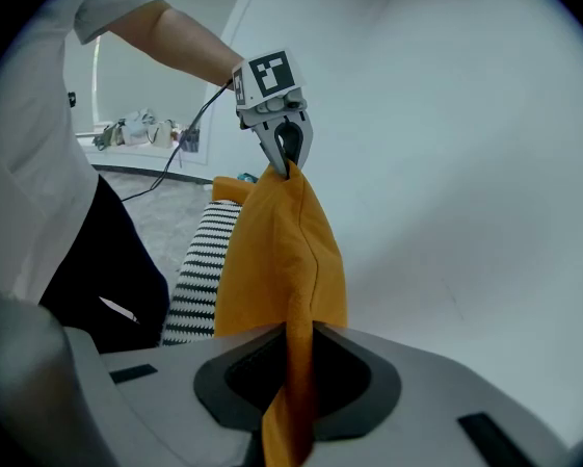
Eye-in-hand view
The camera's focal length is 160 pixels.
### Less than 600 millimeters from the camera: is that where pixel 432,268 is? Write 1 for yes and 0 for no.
1

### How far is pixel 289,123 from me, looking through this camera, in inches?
That's 9 inches.

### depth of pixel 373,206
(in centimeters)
I'd say 52 centimeters.

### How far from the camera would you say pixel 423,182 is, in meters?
I'd say 0.34 meters.

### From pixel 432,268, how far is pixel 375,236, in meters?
About 0.22 meters.

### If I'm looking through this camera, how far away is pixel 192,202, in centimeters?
Around 156 centimeters.

